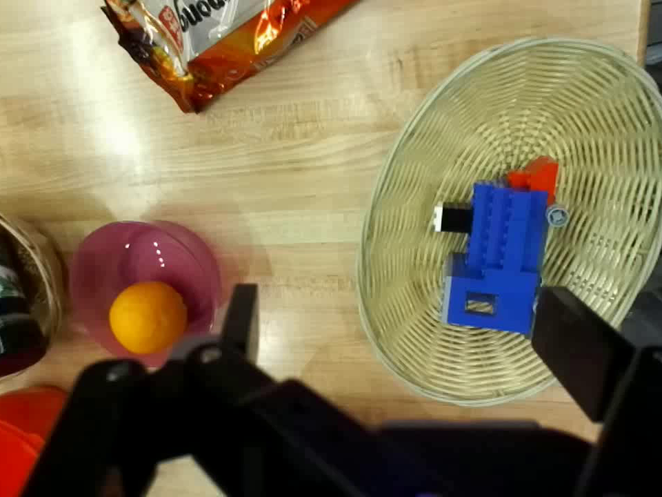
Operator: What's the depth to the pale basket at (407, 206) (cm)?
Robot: The pale basket at (407, 206) sits about 33 cm away.
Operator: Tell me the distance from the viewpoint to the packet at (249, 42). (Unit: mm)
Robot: The packet at (249, 42) sits about 310 mm away.
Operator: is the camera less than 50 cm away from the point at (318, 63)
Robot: yes
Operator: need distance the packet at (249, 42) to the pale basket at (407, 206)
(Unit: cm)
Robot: Around 14 cm.
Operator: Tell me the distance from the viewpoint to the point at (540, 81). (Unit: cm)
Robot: 30 cm, roughly.
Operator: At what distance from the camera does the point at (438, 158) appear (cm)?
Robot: Looks like 33 cm.
